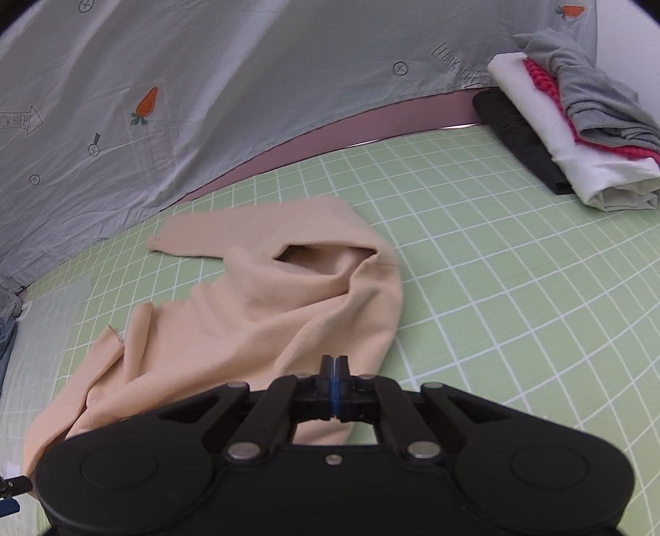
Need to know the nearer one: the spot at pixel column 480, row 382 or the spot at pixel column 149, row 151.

the spot at pixel column 480, row 382

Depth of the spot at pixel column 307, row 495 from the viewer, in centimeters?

4.4cm

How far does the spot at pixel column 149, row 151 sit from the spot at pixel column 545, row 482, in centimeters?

58.3cm

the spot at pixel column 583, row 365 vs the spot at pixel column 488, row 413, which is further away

the spot at pixel column 583, row 365

